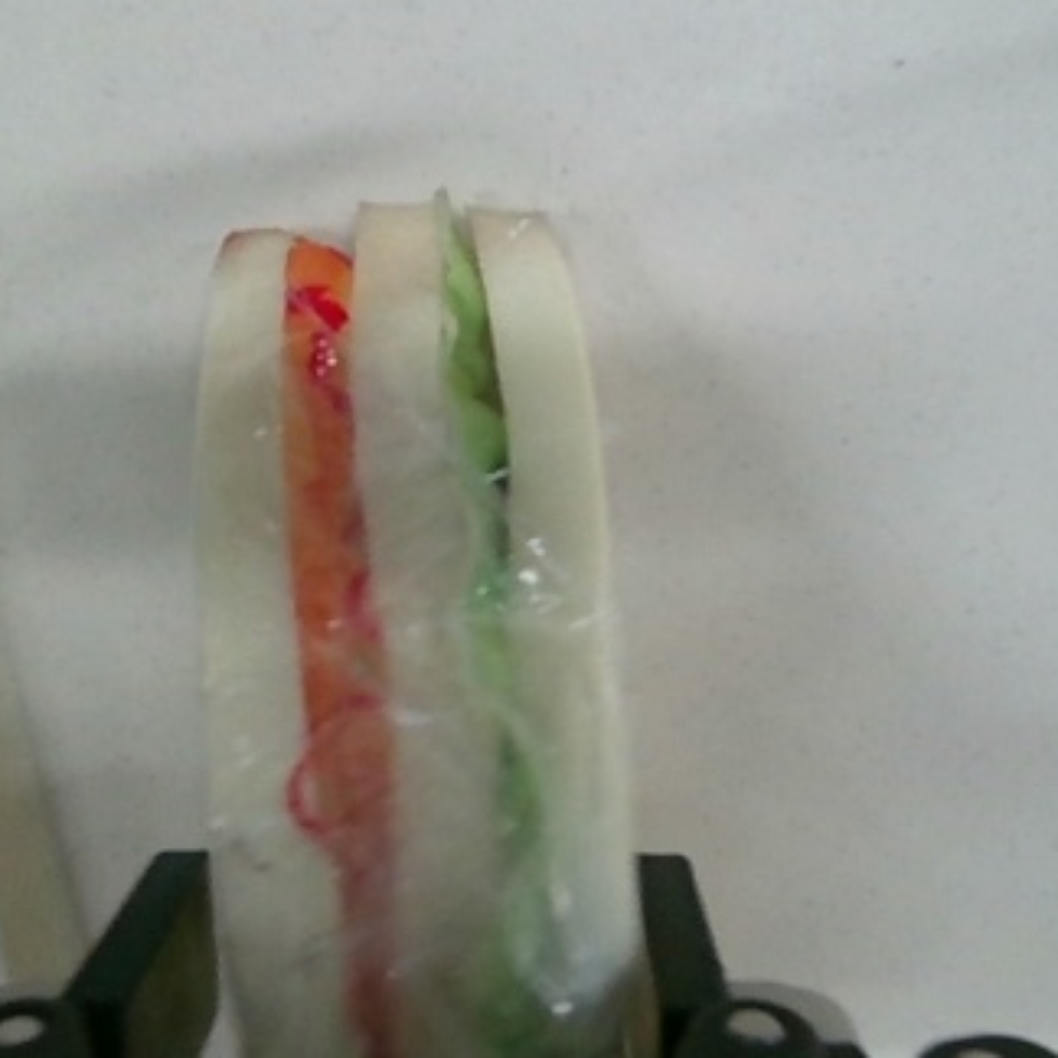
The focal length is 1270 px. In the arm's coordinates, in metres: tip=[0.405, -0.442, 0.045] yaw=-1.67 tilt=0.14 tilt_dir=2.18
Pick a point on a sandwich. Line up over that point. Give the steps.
Sandwich: at (416, 749)
Where the gripper would land: (427, 909)
Gap right in the image: about 0.003 m
Gap up in the image: about 0.032 m
Image right, in the arm's axes = (cos(yaw), sin(yaw)) = (cos(-1.67), sin(-1.67)) = (-0.099, -0.995)
Image up, in the arm's axes = (-sin(yaw), cos(yaw)) = (0.995, -0.099)
Move = gap right * image right + gap up * image up = 0.003 * (-0.099, -0.995) + 0.032 * (0.995, -0.099) = (0.032, -0.006) m
New position = tip + move = (0.405, -0.442) + (0.032, -0.006) = (0.437, -0.448) m
Length of the move = sqrt(0.032^2 + (-0.006)^2) = 0.033 m
Lined up before the move (within 0.02 m)? 0.033 >= 0.02, so no
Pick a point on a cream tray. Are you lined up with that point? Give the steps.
Cream tray: at (1036, 357)
Where the gripper would land: (427, 909)
Gap right in the image: about 0.082 m
Gap up in the image: about 0.065 m
Image right, in the arm's axes = (cos(yaw), sin(yaw)) = (cos(-1.67), sin(-1.67)) = (-0.099, -0.995)
Image up, in the arm's axes = (-sin(yaw), cos(yaw)) = (0.995, -0.099)
Move = gap right * image right + gap up * image up = 0.082 * (-0.099, -0.995) + 0.065 * (0.995, -0.099) = (0.057, -0.088) m
New position = tip + move = (0.405, -0.442) + (0.057, -0.088) = (0.462, -0.530) m
Length of the move = sqrt(0.057^2 + (-0.088)^2) = 0.105 m
Lined up (within 0.02 m)? 0.105 >= 0.02, so no
